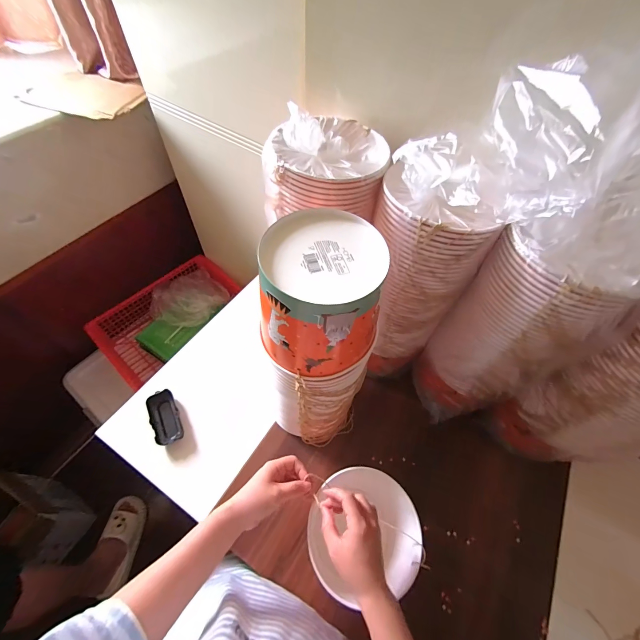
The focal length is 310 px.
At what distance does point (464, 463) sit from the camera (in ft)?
2.045

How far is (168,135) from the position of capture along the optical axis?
2.840 feet

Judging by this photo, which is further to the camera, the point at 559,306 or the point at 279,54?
the point at 279,54

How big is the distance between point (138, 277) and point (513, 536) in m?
1.315

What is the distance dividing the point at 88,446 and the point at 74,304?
62.2 centimetres

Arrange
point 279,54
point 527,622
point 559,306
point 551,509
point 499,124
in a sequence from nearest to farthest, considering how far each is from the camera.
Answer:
point 499,124 < point 559,306 < point 527,622 < point 551,509 < point 279,54

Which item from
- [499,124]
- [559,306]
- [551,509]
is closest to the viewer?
[499,124]

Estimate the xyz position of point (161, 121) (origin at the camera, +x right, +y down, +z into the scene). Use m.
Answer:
(-0.426, -0.532, 0.826)

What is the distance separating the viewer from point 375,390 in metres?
0.670

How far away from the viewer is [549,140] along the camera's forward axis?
26.1cm

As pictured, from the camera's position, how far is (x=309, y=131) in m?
0.403

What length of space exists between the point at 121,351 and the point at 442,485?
1108 millimetres

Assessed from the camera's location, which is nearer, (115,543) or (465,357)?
(465,357)

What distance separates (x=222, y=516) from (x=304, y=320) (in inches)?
10.93

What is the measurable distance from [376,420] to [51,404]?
3.870ft

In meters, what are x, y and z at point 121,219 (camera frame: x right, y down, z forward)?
(-0.650, -0.328, 1.009)

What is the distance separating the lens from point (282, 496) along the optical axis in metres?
0.420

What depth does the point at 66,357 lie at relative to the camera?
1.096m

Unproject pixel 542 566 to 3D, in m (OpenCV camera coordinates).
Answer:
(0.397, 0.440, 0.548)

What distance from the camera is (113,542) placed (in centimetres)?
102.6

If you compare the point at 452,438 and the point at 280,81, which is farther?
the point at 280,81

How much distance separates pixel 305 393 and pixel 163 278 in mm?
968

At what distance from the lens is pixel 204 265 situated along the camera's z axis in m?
1.218
